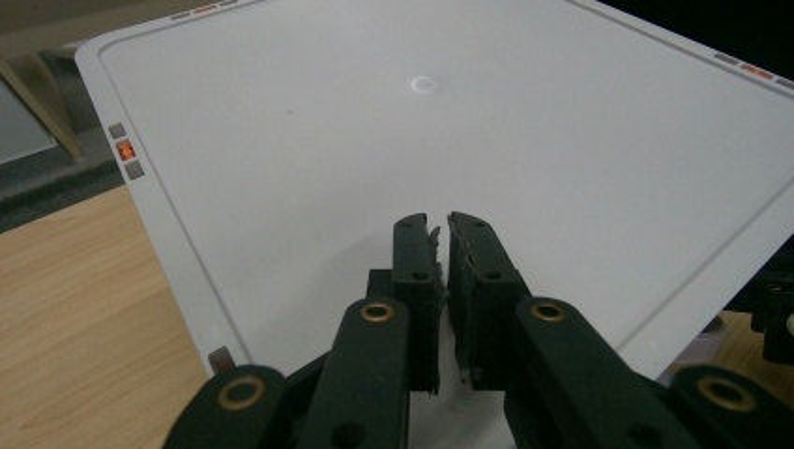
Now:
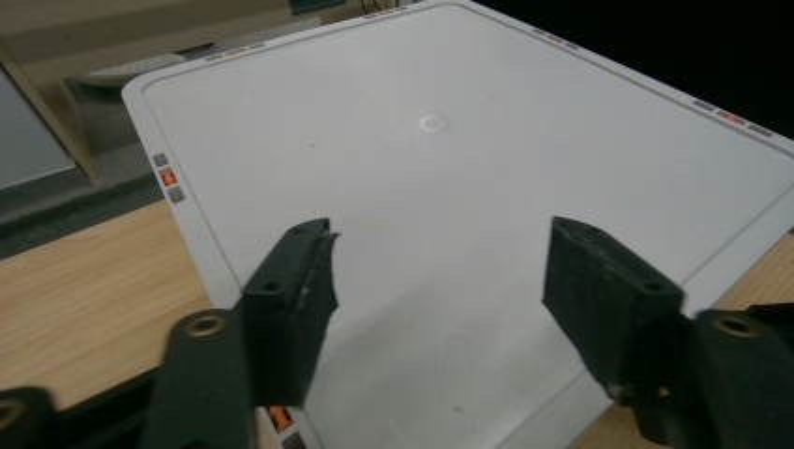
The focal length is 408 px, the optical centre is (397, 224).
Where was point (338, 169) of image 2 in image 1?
[318, 137]
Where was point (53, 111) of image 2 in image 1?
[28, 87]
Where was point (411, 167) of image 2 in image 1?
[400, 133]
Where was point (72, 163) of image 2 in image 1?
[53, 142]
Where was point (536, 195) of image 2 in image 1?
[540, 161]
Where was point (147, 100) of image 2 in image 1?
[104, 64]
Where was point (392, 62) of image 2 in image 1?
[378, 18]
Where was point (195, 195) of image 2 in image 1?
[156, 170]
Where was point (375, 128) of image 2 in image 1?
[360, 90]
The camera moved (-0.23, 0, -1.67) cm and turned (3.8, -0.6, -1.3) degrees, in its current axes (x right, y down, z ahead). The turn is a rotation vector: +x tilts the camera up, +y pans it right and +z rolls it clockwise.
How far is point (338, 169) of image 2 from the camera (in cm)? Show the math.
Same point in image 1: (318, 137)
Lens distortion: small
Corrected for the turn = (318, 137) rotated by (-3.8, 0.6, 1.3) degrees = (325, 163)
Shift in x = 325 - 338 = -13 px
Pixels from centre = 325 - 397 = -72 px
Depth = (focal length * move right - pixels from centre * move ahead) / shift = (408 * (-0.23) - (-72) * (-1.67)) / (-13) = (-93.84 - 120.24) / (-13) = -214.08 / (-13) = 16.5 cm
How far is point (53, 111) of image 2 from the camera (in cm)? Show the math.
Same point in image 1: (28, 87)
Lens distortion: small
Corrected for the turn = (28, 87) rotated by (-3.8, 0.6, 1.3) degrees = (46, 110)
Shift in x = 46 - 53 = -7 px, too small to triangulate
Depth by eye: about 118.7 cm
